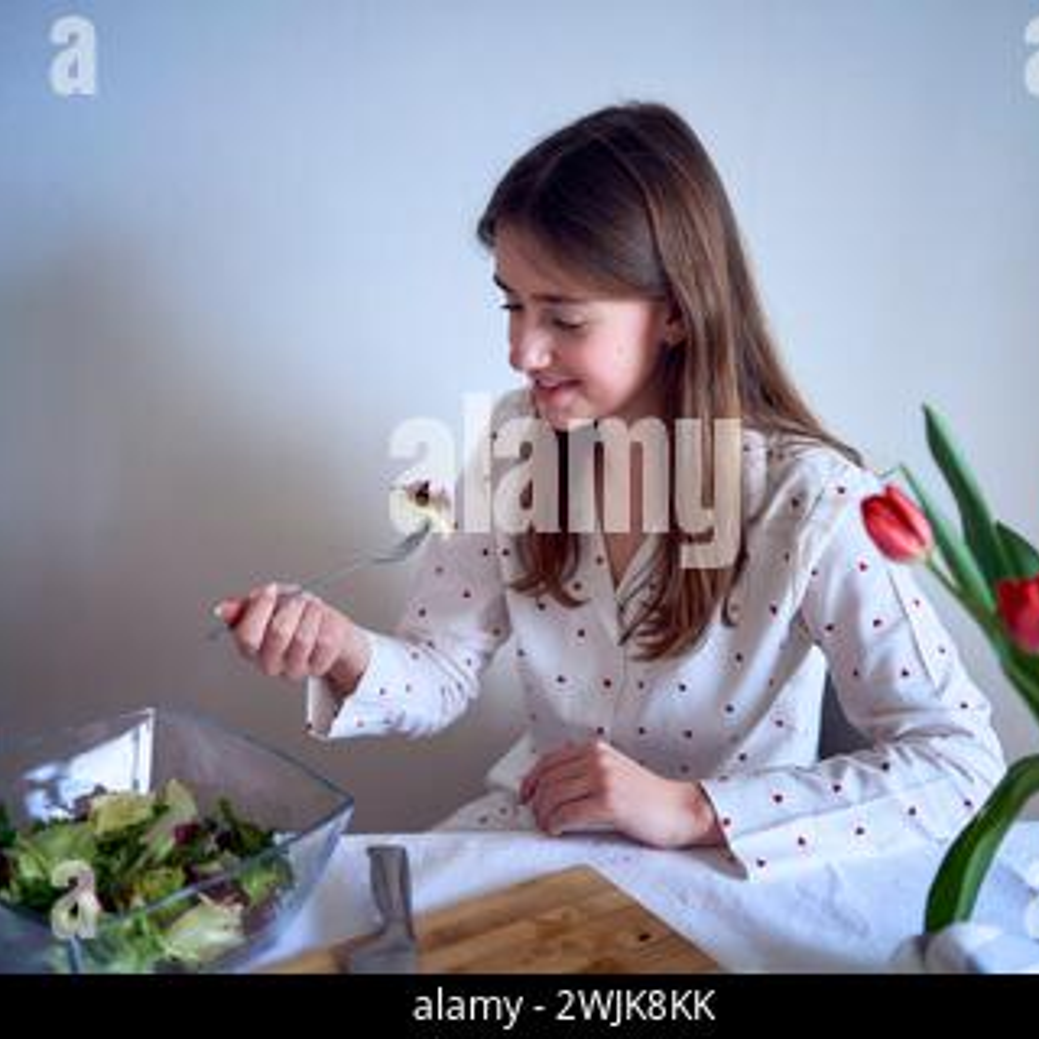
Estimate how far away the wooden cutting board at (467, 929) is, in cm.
63.5
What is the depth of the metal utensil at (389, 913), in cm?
64.7
